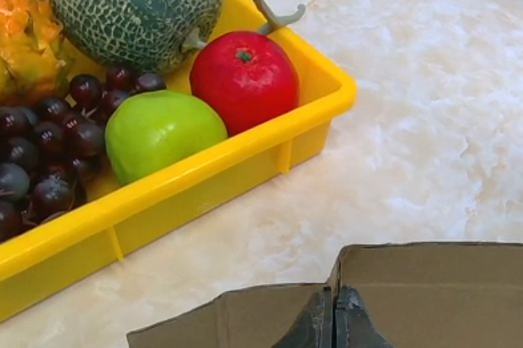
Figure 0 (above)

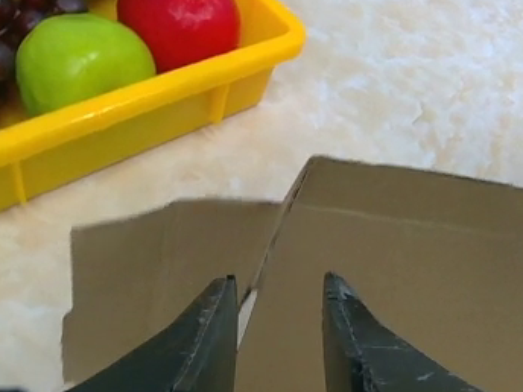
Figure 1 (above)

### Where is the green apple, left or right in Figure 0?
left

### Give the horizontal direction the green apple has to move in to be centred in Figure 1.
right

